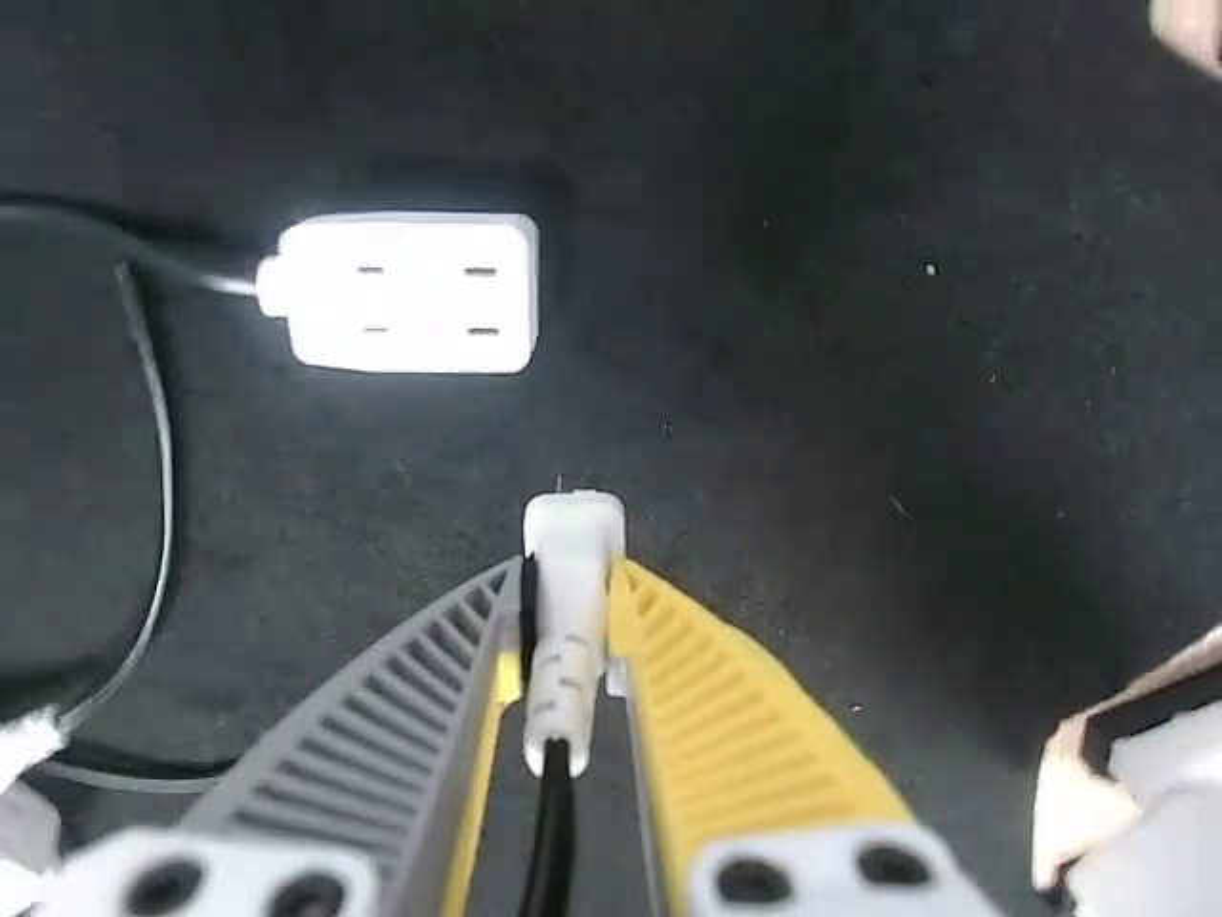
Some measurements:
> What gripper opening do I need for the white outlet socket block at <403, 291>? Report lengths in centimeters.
3 centimeters.
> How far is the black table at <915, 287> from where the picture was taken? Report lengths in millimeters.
186 millimeters.
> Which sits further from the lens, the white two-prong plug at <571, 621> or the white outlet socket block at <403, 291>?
The white outlet socket block.
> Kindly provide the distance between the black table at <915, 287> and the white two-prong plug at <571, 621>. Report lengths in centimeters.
11 centimeters.
